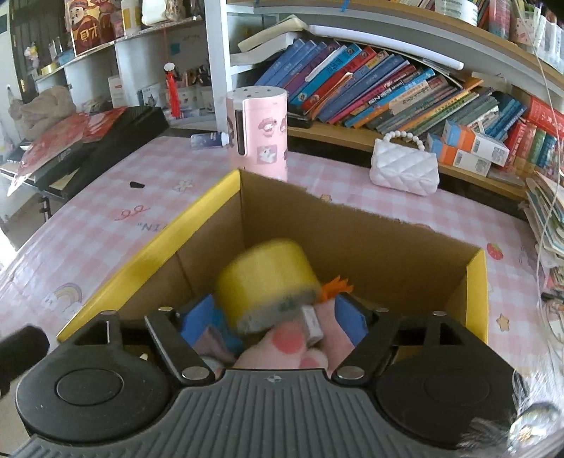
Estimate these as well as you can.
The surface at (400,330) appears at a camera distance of 8 cm.
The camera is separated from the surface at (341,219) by 22 cm.
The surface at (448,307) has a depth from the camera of 20 cm.
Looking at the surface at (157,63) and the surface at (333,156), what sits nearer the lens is the surface at (333,156).
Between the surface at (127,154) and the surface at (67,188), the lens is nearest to the surface at (67,188).
